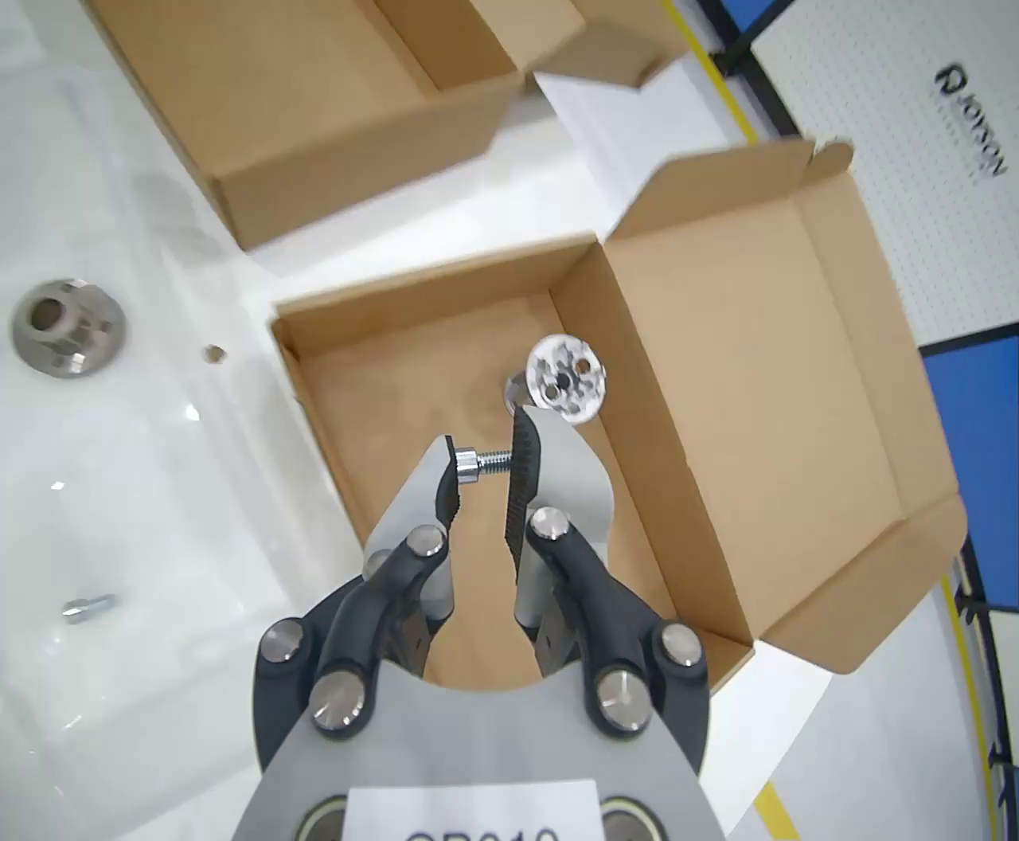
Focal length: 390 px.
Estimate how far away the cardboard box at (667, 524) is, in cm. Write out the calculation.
Actual size ≈ 32.2 cm
Edge pixels: (562, 241), (725, 678)
Apparent size = sqrt((725 - 562)^2 + (678 - 241)^2) = 466 px
Depth = focal length * actual size / apparent size = 390 * 32.2 / 466 = 26.9 cm
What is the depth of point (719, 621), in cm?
28.4
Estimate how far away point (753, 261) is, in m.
0.287
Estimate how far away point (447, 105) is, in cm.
22.9
